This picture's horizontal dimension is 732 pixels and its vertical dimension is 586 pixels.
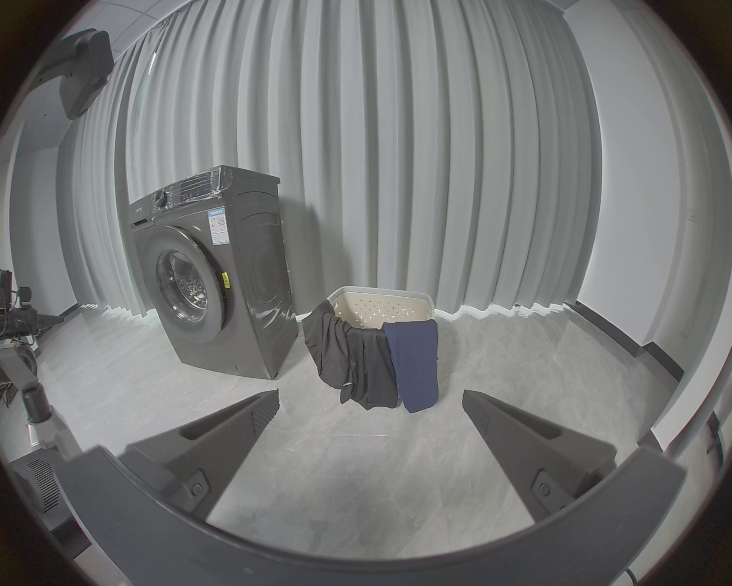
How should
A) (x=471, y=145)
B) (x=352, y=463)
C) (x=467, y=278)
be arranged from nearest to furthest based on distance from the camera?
(x=352, y=463)
(x=471, y=145)
(x=467, y=278)

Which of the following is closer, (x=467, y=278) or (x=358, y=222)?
(x=358, y=222)

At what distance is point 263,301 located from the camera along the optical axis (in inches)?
28.44

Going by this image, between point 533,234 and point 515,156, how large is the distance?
513 mm

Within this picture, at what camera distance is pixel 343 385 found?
0.620m

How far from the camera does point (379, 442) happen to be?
0.548m

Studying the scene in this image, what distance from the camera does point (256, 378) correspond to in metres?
0.768

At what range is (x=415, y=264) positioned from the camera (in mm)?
1163

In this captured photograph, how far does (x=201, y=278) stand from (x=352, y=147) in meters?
0.913

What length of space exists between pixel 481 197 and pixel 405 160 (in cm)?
50.2

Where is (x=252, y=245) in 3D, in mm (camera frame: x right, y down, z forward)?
(-405, -164, 637)

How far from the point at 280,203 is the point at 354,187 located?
404mm

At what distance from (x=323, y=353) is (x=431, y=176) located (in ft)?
3.237

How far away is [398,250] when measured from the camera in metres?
1.079

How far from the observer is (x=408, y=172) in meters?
0.940

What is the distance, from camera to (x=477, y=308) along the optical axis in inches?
49.93

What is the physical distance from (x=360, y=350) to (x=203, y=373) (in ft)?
2.754

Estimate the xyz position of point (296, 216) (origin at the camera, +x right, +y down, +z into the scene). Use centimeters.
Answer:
(-39.2, -42.7, 104.6)

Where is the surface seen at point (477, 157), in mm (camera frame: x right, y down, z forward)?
(610, -737, 867)

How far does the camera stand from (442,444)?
522 mm

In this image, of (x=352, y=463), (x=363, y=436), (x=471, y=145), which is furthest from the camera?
(x=471, y=145)

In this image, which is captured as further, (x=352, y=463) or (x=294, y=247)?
(x=294, y=247)

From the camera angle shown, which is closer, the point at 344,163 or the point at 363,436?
the point at 363,436
